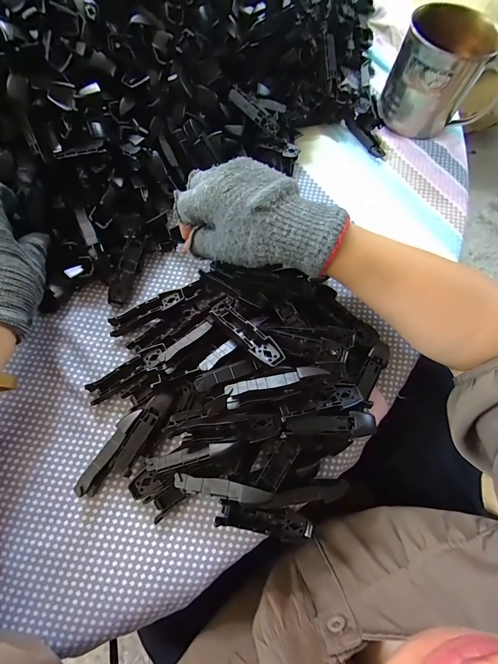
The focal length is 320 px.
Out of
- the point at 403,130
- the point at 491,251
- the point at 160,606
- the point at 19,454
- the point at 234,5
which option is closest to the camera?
the point at 160,606

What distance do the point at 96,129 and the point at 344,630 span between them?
42.5cm

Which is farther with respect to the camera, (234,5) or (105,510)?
(234,5)

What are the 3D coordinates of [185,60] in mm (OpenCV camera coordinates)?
(-60, -260, 310)

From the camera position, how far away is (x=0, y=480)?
0.778 feet

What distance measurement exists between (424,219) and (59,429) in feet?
1.328

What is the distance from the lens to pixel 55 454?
0.810ft

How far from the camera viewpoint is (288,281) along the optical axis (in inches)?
10.59

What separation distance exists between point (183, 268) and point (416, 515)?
288mm

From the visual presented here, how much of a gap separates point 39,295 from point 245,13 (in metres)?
0.342

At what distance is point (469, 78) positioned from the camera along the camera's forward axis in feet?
1.114

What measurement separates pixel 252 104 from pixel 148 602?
0.442 m

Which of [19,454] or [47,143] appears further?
[47,143]

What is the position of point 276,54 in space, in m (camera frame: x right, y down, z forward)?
(0.029, -0.299, 0.349)

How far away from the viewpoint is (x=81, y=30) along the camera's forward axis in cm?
26.8

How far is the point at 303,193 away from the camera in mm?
354

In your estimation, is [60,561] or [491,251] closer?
[60,561]

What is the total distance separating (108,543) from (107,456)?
2.32 inches

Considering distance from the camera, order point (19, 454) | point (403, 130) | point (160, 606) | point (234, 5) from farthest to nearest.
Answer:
point (403, 130) > point (234, 5) > point (19, 454) > point (160, 606)

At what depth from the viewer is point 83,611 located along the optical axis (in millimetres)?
216

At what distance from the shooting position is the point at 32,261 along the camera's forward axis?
0.813 feet

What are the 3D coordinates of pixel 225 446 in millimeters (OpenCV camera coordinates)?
(-17, 79, 224)

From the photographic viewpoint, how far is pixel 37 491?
0.775ft
